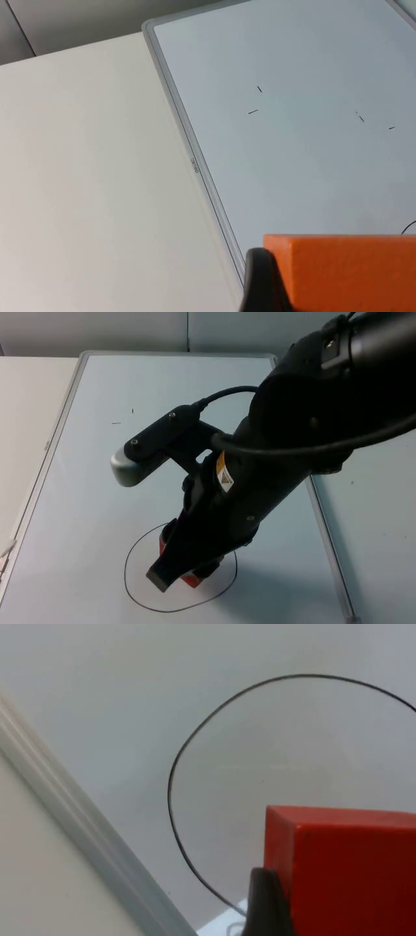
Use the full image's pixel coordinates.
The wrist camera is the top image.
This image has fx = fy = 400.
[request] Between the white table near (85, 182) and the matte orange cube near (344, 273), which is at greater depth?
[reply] Between the matte orange cube near (344, 273) and the white table near (85, 182), the one that lies farther from the camera is the white table.
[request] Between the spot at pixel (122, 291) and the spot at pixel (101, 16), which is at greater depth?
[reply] Between the spot at pixel (101, 16) and the spot at pixel (122, 291), the one that lies farther from the camera is the spot at pixel (101, 16).
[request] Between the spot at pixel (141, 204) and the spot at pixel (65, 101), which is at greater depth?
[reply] Between the spot at pixel (65, 101) and the spot at pixel (141, 204), the one that lies farther from the camera is the spot at pixel (65, 101).
